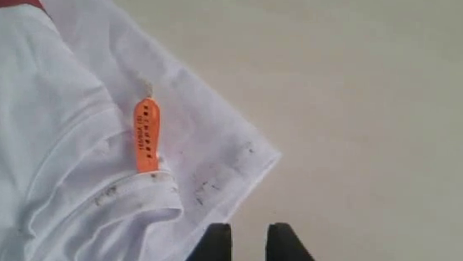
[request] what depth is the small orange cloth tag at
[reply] 29cm
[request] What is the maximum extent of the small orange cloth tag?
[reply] 5cm
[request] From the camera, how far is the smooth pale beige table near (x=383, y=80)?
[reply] 30cm
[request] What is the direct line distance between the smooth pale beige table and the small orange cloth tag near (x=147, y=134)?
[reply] 18cm
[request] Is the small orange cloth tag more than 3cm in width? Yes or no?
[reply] No
